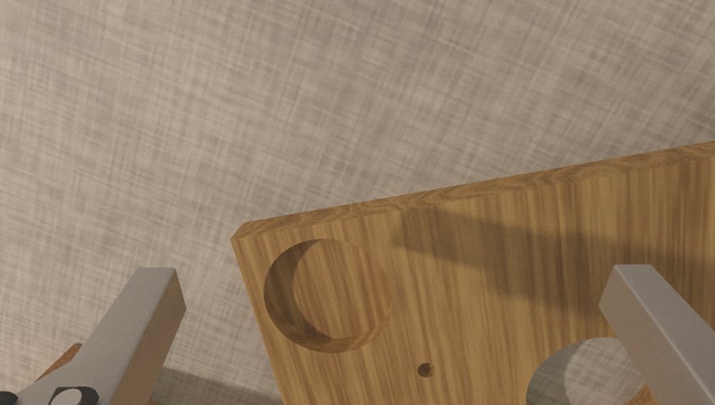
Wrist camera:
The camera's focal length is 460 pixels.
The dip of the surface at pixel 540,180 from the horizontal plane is 90°.
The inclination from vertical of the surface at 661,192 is 90°.
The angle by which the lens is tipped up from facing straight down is 20°.
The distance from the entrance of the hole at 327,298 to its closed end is 0.9 centimetres.
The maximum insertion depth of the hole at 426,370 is 0.4 centimetres.
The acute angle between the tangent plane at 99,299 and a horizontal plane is 0°.
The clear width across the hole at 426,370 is 0.7 centimetres.
